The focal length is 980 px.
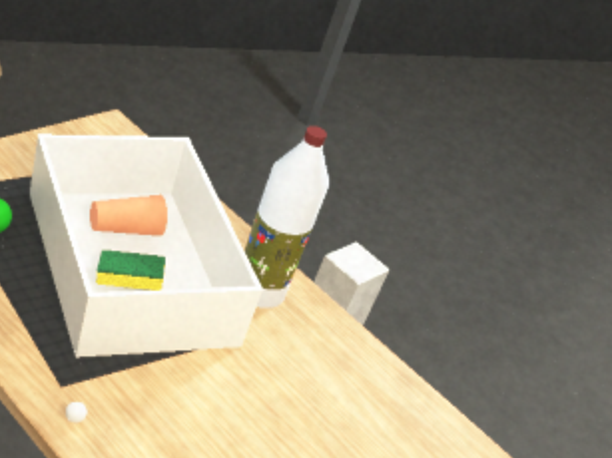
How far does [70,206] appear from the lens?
1629mm

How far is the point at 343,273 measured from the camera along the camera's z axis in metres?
2.820

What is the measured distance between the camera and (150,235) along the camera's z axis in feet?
5.350

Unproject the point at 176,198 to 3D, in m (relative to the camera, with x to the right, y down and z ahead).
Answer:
(-0.227, -0.055, 1.716)

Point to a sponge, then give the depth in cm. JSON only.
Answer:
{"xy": [130, 269], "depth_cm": 148.3}

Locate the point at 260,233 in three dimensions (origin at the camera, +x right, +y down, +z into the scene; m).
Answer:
(-0.071, 0.008, 1.509)

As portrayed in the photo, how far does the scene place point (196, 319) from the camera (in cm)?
141.4

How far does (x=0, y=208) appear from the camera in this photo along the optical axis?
149.3cm

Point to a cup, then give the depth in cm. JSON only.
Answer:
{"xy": [130, 216], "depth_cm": 157.1}

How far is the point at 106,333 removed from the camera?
4.472ft

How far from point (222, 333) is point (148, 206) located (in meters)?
0.268

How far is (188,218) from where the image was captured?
65.56 inches

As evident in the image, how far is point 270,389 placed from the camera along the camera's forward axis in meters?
1.442
